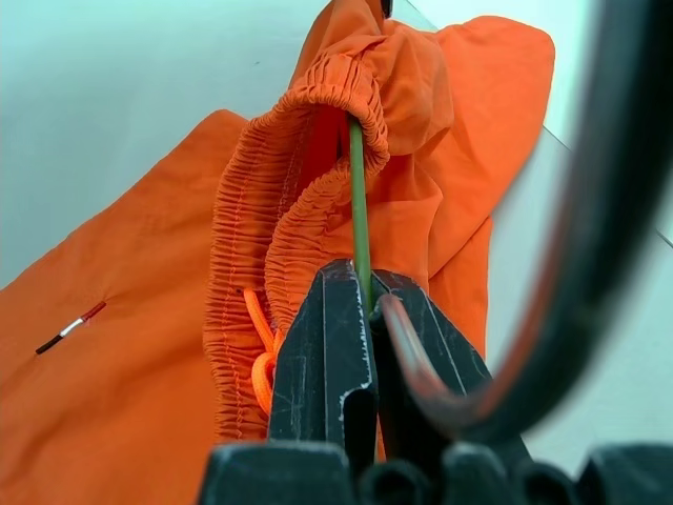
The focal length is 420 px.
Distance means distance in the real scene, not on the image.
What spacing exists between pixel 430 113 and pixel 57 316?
0.724 feet

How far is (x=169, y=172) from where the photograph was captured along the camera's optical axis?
274 mm

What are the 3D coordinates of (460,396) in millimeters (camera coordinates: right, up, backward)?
(20, -23, -65)

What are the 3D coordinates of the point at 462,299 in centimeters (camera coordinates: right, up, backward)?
(7.1, -2.6, -22.4)

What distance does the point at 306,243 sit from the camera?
0.13m

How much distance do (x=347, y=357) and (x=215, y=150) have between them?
248mm

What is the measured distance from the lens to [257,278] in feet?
0.44

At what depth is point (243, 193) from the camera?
5.29 inches

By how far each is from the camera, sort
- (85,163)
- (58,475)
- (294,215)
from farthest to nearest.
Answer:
(85,163) > (58,475) > (294,215)

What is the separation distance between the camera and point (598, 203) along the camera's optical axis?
0.07 metres

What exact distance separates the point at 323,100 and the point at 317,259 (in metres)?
0.05

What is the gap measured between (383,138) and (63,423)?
196 mm

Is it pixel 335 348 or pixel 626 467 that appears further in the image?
pixel 335 348

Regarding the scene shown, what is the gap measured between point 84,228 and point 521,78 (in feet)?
1.10

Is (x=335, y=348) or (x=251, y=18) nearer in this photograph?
(x=335, y=348)

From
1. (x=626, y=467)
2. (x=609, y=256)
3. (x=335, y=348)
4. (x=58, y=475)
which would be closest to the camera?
(x=626, y=467)

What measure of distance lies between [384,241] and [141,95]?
0.957 feet

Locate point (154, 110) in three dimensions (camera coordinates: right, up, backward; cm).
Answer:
(-14.2, 11.3, -33.2)

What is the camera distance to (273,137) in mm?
124

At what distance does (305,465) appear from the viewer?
0.147 feet

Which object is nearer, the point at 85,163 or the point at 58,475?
the point at 58,475

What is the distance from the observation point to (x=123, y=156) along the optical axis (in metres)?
0.30

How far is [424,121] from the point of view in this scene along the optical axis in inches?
5.37
